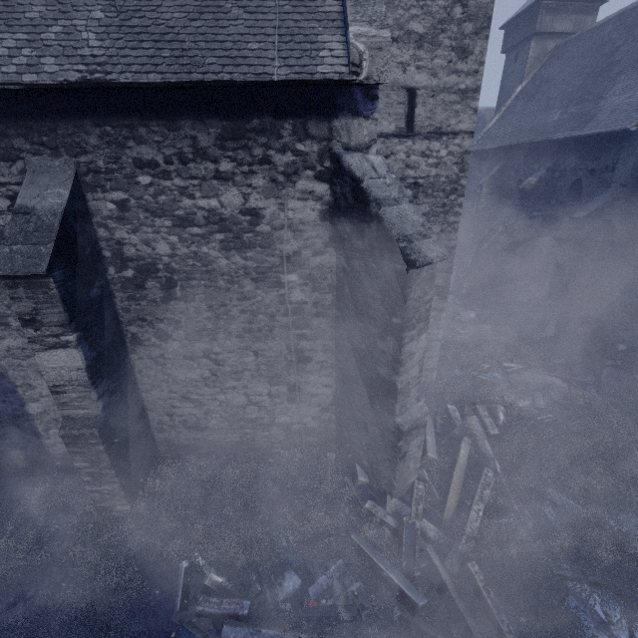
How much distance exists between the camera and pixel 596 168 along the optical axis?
13812 millimetres

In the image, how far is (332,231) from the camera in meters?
4.97

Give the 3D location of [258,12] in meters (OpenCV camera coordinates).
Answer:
(-0.77, -3.92, 4.08)

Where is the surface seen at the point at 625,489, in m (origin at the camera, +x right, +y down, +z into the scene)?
(5.72, 3.19, 5.96)

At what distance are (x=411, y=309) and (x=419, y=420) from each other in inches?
77.8

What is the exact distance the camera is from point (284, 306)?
5.53m

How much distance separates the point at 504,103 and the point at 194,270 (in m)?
27.3

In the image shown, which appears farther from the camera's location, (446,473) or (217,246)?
(446,473)

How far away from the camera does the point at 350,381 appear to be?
5781 millimetres

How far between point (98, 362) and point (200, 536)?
3387 mm

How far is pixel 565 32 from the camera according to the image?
67.4ft

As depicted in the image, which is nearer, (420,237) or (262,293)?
(420,237)

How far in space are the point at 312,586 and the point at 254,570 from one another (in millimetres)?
1007

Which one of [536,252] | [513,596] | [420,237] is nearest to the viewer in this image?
[420,237]

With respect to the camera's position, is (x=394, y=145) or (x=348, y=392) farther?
(x=394, y=145)

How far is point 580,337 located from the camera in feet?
37.1

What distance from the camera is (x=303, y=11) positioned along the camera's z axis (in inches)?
161

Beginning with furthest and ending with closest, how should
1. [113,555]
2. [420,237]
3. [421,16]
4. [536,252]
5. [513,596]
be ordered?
[536,252] > [421,16] > [113,555] > [513,596] > [420,237]

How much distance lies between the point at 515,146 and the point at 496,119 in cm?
650

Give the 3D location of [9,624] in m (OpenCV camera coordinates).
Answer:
(-4.13, 4.08, 4.26)

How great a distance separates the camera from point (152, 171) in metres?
4.59

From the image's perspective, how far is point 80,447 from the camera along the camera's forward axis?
5.04 m

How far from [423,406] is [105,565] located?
571 centimetres
